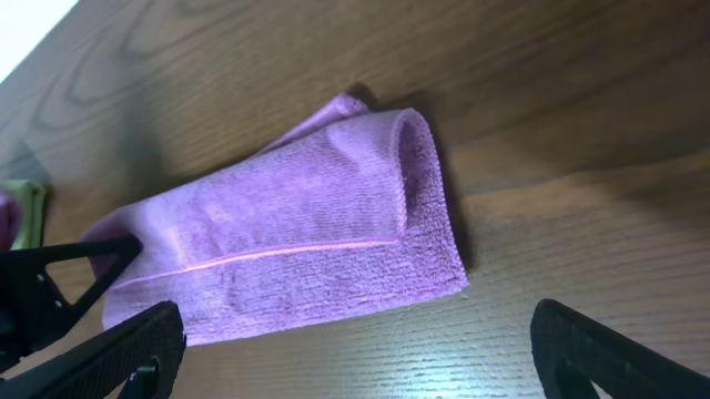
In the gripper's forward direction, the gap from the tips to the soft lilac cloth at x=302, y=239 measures 0.109 metres.
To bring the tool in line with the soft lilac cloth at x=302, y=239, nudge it left.
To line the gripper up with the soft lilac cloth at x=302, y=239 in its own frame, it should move 0.029 metres left and 0.038 metres down.
